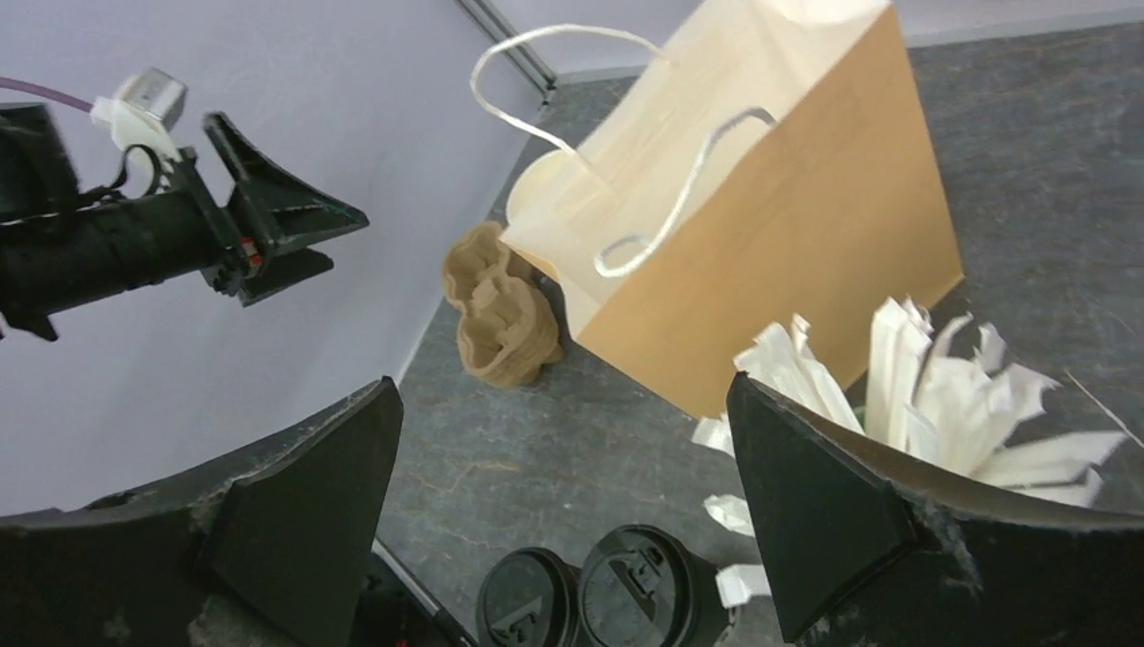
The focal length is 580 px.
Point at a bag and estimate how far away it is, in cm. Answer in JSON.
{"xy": [741, 209], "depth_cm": 28.8}
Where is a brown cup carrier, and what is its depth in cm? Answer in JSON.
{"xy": [486, 343], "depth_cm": 67.0}
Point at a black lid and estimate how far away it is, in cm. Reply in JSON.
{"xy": [526, 609], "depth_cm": 42.1}
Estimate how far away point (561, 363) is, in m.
0.665
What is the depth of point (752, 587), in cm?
24.7
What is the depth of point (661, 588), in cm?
36.4
